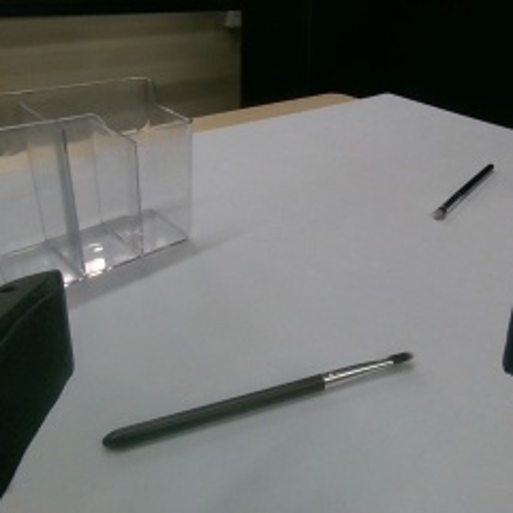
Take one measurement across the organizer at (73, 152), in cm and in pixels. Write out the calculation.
Physical size ≈ 11.7 cm
Edge pixels: (60, 86), (83, 279)
Size in pixels = √((83 − 60)² + (279 − 86)²) = 194 px
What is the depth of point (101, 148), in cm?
25.0
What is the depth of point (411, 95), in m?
1.246
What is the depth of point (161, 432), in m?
0.198
